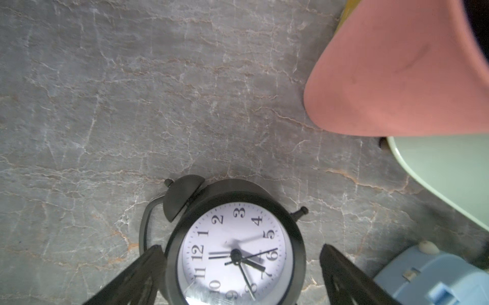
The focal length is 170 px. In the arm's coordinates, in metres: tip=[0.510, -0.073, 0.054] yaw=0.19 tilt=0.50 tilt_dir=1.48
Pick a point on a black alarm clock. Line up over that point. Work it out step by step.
Black alarm clock: pixel (235, 252)
Spot straight below the gripper: (239, 239)
Error right in the picture ≈ -0.003 m
Error up in the picture ≈ -0.006 m
Picture right, in the arm's axes = (cos(yaw), sin(yaw)) = (cos(0.19), sin(0.19)) = (0.982, 0.189)
Picture up, in the arm's axes = (-sin(yaw), cos(yaw)) = (-0.189, 0.982)
Move = error right × picture right + error up × picture up = -0.003 × (0.982, 0.189) + (-0.006) × (-0.189, 0.982) = (-0.002, -0.006) m
Target = tip + move = (0.510, -0.073) + (-0.002, -0.006) = (0.508, -0.079) m
Length of the move = √((-0.002)² + (-0.006)²) = 0.006 m
Lined up before moving (within 0.02 m)? 0.006 < 0.02, so yes
